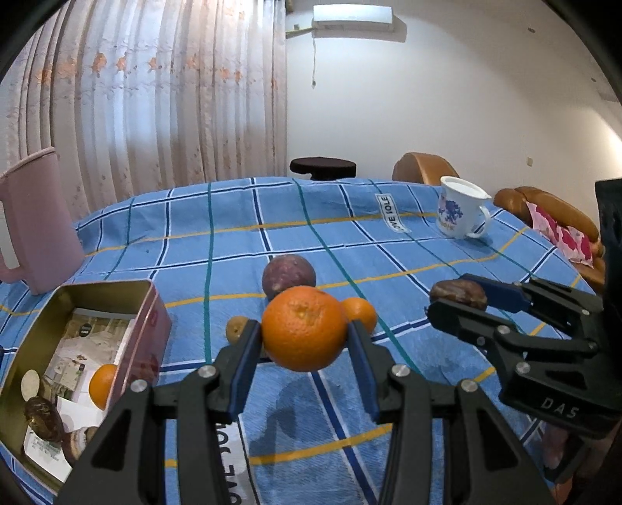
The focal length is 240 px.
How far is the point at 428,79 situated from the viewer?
1.626m

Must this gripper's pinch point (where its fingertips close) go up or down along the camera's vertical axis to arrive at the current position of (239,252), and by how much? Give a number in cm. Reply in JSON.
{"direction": "up", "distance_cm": 5.3}

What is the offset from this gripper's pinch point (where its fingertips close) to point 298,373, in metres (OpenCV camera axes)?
(-0.004, 0.046, 0.034)

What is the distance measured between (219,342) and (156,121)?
1.270 metres

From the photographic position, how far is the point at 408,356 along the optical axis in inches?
6.92

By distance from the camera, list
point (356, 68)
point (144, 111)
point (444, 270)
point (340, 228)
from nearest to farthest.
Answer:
point (444, 270), point (340, 228), point (144, 111), point (356, 68)

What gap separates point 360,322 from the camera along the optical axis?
11.4 centimetres

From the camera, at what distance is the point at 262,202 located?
0.379 meters

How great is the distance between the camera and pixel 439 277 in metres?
0.267

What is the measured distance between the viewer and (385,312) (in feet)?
0.722

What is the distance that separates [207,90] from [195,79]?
139 mm

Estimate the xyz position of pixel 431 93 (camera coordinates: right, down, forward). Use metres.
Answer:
(1.313, -1.781, 1.708)

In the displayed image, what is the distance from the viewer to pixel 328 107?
2088mm

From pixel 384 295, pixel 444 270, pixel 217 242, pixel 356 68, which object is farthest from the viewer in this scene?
pixel 356 68

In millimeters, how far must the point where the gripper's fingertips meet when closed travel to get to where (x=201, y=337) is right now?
109

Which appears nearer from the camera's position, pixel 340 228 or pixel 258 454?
pixel 258 454

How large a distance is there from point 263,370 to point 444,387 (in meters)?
0.133

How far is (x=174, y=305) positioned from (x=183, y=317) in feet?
0.077

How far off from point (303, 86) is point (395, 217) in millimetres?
2397

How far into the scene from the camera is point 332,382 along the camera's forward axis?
159 mm

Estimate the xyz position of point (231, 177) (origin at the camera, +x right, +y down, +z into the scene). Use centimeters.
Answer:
(-54.4, -66.5, 164.6)

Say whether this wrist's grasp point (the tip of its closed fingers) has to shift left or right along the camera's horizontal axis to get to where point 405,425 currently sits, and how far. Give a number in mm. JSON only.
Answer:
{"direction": "right", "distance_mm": 29}

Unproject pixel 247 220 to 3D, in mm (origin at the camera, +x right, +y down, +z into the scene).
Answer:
(-91, -73, 369)

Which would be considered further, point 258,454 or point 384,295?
point 384,295

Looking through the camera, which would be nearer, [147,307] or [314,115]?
[147,307]

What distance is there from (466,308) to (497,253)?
1.131 feet

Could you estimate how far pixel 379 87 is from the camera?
6.028ft
